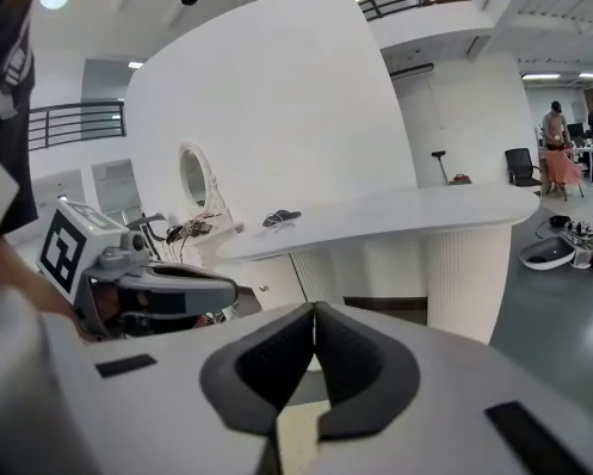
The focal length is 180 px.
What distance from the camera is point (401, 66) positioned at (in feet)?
5.575

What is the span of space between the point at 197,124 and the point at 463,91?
3.775m

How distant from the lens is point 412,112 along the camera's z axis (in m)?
2.188

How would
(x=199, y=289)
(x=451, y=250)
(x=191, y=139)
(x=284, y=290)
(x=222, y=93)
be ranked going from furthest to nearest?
1. (x=191, y=139)
2. (x=222, y=93)
3. (x=284, y=290)
4. (x=451, y=250)
5. (x=199, y=289)

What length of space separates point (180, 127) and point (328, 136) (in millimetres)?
1465

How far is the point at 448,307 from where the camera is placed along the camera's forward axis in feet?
1.580

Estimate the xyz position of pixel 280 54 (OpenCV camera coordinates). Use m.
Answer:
(-0.118, -1.051, 0.738)

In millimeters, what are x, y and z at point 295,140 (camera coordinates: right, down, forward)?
(-14, -547, 926)

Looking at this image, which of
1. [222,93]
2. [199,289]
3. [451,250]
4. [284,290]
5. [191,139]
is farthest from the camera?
[191,139]

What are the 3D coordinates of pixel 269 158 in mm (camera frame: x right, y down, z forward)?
(-178, -492, 1055)

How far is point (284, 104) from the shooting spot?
86.4 cm

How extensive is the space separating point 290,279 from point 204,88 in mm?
1570

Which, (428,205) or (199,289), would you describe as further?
(428,205)

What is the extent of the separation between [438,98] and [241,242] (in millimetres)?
3532

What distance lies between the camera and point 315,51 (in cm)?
65.7

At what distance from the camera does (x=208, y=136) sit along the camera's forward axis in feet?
4.083

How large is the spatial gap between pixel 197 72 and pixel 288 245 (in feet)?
5.552

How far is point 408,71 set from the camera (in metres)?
1.633

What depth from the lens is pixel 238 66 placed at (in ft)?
2.914

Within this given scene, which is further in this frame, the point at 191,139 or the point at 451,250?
the point at 191,139

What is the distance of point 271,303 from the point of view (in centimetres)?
68.8

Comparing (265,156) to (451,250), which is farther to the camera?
(265,156)

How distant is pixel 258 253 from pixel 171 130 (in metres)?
1.821
